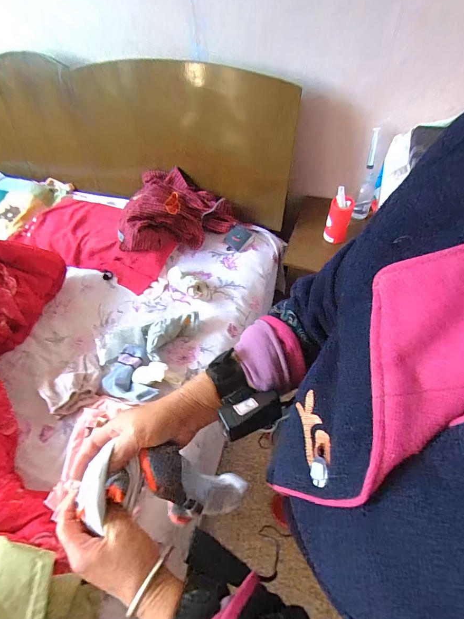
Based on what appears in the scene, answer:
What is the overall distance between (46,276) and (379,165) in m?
1.08

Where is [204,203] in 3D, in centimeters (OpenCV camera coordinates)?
(-9.1, -35.1, 103.2)

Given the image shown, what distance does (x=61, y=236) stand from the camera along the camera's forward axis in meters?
1.07

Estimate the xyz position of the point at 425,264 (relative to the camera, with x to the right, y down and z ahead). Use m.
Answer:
(0.099, -0.023, 0.160)

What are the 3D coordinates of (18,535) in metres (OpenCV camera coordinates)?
(-0.402, 0.426, 0.590)

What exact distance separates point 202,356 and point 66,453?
1.279 feet

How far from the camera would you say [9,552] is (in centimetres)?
54.5

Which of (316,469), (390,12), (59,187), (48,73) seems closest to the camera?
(316,469)

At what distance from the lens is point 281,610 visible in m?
0.28

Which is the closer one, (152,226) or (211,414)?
(211,414)

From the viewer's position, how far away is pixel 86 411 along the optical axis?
757 millimetres

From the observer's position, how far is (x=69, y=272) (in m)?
1.02

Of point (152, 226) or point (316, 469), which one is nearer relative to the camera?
point (316, 469)

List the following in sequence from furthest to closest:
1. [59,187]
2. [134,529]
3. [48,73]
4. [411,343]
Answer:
[59,187] > [48,73] > [134,529] > [411,343]

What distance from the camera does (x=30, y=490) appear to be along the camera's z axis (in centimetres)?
71.6

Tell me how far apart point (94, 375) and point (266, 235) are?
691 mm

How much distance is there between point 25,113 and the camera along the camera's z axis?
1160 millimetres

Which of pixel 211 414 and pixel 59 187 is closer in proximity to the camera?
pixel 211 414

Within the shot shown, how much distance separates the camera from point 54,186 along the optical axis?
120.5 centimetres

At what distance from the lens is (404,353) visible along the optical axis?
0.16 meters

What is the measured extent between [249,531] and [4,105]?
1502mm

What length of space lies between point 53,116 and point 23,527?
1325 millimetres

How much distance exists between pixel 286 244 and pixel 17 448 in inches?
38.30
